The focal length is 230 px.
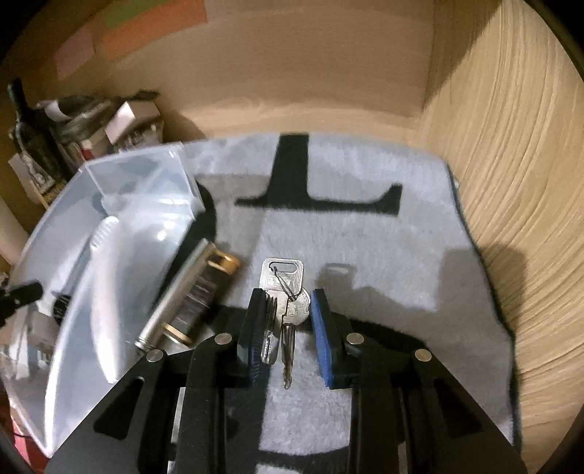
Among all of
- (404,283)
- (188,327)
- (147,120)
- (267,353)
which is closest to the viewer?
(267,353)

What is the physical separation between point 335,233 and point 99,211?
29.2 centimetres

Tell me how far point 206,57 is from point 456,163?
368mm

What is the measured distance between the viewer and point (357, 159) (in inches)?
9.75

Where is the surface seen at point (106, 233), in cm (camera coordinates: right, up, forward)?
(-16.4, 0.8, 15.7)

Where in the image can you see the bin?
(65, 329)

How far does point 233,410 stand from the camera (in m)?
0.110

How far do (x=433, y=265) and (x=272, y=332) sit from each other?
145 millimetres

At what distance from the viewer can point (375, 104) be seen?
27.4 centimetres

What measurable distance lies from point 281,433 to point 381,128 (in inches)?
15.36

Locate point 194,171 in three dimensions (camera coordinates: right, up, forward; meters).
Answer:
(-0.117, 0.090, 0.261)

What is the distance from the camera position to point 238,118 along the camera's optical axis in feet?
1.046

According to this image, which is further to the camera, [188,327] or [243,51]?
[243,51]

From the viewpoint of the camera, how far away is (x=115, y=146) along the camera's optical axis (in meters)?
0.268

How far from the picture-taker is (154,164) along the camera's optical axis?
0.178 meters

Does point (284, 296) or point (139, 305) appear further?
point (139, 305)

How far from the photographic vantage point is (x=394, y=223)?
19.6 cm

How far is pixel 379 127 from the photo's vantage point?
301mm
